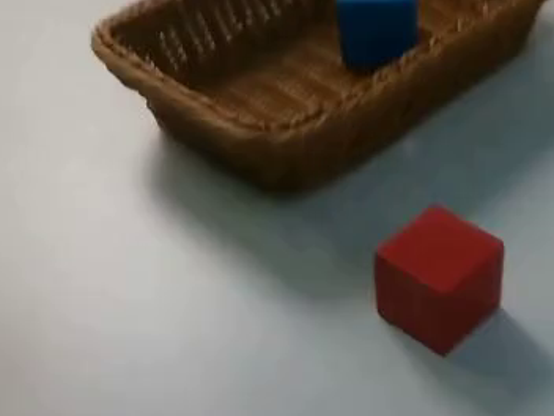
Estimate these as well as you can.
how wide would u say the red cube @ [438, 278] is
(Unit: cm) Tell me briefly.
Close to 7.4 cm.
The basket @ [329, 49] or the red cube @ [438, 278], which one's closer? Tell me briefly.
The closer one is the red cube.
